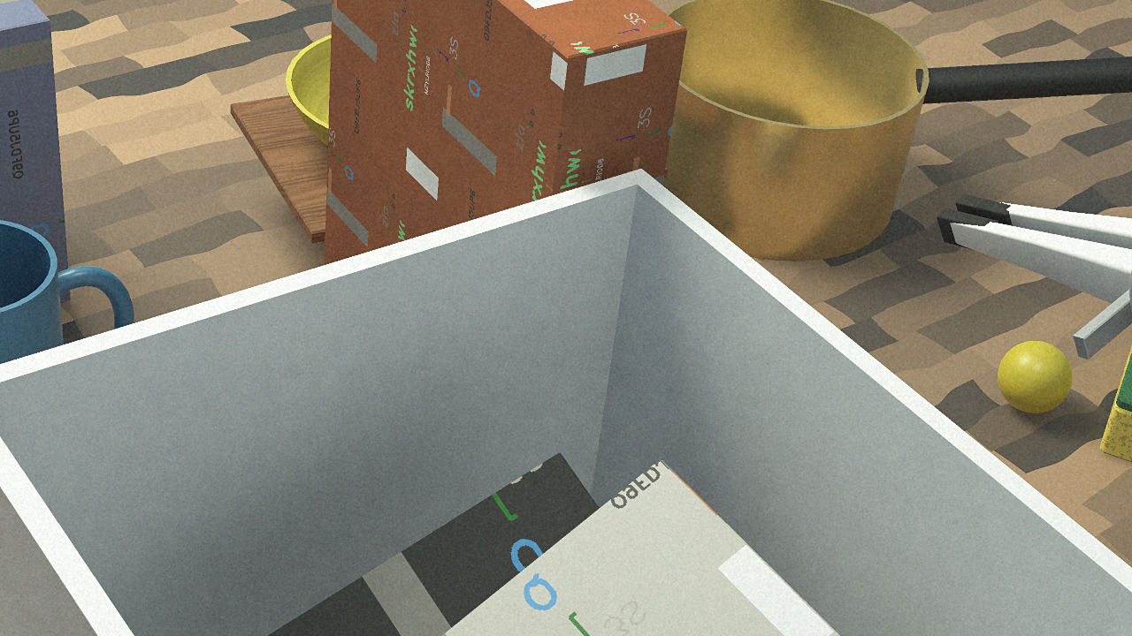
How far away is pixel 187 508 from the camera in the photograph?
71.7 cm

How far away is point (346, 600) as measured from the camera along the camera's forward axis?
2.256ft

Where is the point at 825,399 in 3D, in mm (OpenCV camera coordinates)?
(98, 31, 706)

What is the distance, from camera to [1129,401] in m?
0.985

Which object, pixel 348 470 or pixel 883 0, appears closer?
pixel 348 470

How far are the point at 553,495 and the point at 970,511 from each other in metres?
0.157

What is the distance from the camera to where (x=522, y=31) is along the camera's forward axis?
2.481 ft

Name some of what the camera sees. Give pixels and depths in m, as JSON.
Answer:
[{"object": "ball", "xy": [1035, 376], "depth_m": 1.005}]

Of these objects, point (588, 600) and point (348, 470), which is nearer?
point (588, 600)

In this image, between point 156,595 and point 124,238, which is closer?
point 156,595

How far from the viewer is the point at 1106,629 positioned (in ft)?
2.028

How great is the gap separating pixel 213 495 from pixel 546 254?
16.4 centimetres

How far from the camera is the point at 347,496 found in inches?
30.29

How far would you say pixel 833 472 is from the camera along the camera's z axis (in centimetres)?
71.5

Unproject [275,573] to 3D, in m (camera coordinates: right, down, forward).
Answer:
(-0.120, 0.106, 0.769)

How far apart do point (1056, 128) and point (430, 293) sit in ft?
2.268

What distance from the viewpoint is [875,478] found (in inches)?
27.38

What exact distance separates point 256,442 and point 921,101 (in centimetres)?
54.0
